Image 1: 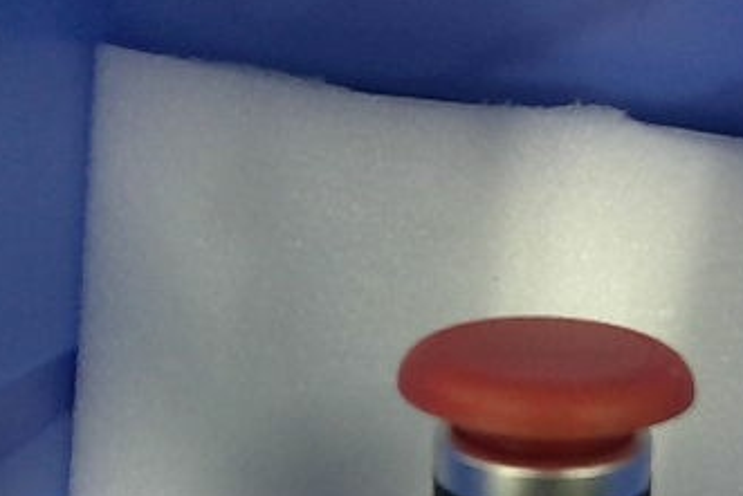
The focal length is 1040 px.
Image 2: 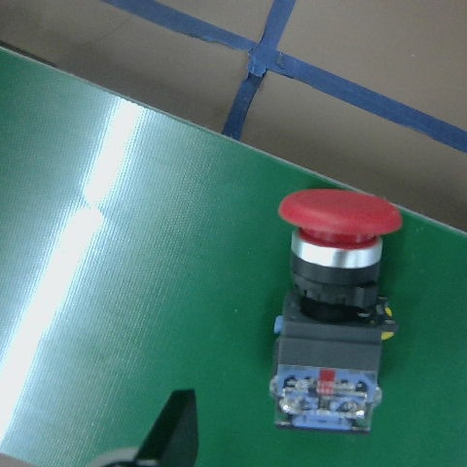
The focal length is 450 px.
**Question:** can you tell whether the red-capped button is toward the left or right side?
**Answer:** right

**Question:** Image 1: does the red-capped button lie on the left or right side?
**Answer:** right

